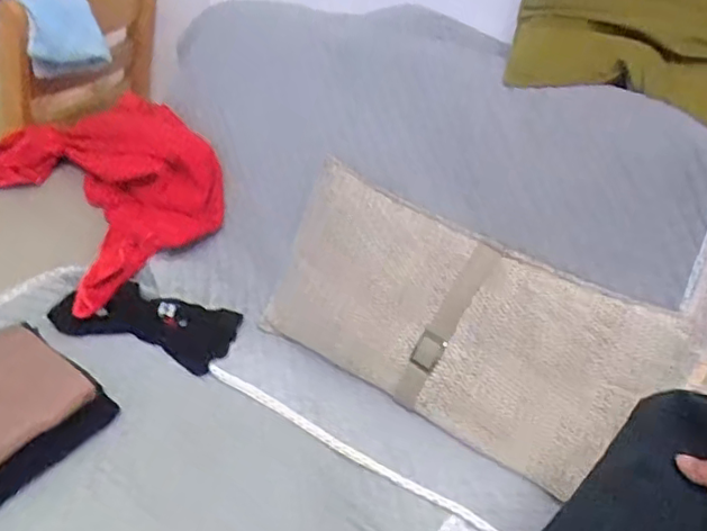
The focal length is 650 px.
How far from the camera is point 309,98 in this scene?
1.135 meters

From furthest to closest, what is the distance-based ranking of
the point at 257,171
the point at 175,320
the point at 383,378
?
the point at 257,171
the point at 175,320
the point at 383,378

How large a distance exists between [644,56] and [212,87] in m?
0.786

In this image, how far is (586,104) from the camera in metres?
0.938

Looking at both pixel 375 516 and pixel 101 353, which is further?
pixel 101 353

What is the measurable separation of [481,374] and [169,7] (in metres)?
1.332

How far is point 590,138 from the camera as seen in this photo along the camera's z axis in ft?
3.145

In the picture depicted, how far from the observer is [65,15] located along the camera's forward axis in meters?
1.229

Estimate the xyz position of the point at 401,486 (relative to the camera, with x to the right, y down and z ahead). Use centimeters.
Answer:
(6.3, 28.9, 85.3)

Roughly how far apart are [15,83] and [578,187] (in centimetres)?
110.6

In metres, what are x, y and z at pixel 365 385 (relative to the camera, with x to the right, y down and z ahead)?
(0.019, 0.186, 1.014)

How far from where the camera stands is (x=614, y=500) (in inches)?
23.39

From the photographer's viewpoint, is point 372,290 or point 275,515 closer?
point 275,515

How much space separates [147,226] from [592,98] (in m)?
0.774

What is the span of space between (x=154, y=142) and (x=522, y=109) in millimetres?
669

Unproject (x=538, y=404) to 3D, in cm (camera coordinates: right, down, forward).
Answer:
(25.2, 18.9, 88.6)

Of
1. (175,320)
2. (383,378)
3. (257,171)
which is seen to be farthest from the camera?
(257,171)

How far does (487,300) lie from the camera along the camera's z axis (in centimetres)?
93.5

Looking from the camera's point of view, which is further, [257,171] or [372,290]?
[257,171]

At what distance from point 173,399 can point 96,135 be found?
0.608 meters

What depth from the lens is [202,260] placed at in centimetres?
119.0

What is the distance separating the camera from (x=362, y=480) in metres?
0.857

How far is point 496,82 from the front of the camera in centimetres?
103.6
